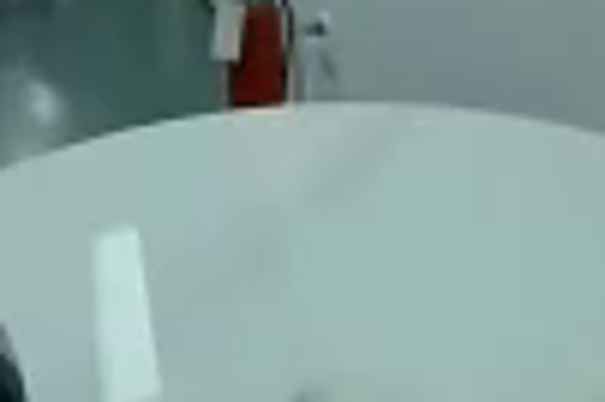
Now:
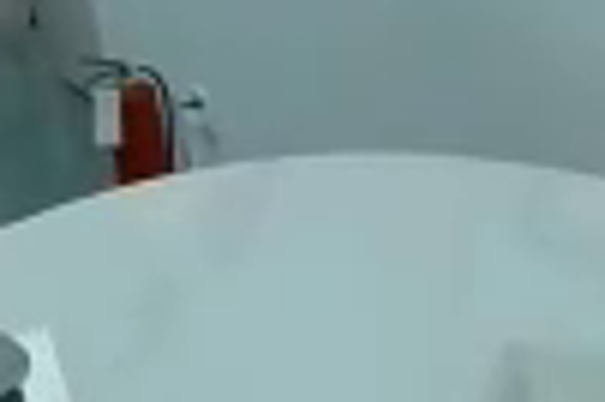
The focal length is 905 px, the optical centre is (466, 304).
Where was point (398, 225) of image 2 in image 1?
[524, 197]
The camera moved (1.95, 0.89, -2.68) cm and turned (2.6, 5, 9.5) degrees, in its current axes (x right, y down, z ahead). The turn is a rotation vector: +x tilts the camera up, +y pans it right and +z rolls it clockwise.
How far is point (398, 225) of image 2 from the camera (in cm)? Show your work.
Match in image 1: (524, 197)
Lens distortion: small
Corrected for the turn = (524, 197) rotated by (-2.6, -5, -9.5) degrees = (430, 237)
Shift in x = 430 - 398 = 32 px
Pixels from centre = 430 - 466 = -36 px
Depth = (focal length · move right - pixels from centre · move ahead) / shift = (905 · 1.95 - (-36) · (-2.68)) / 32 = (1764.75 - 96.48) / 32 = 1668.27 / 32 = 52.1 cm
